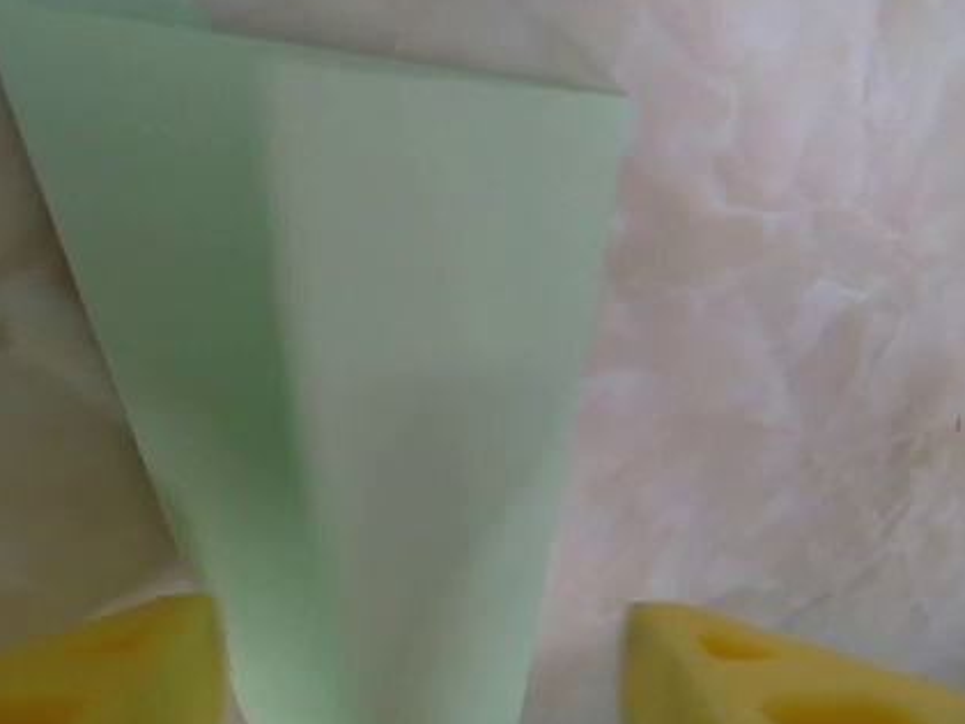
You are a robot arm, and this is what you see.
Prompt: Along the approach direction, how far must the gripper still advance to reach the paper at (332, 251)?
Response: 8 millimeters

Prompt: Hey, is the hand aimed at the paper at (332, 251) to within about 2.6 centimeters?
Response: No

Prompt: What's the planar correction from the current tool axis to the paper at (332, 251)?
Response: Left by 9 millimeters / up by 40 millimeters

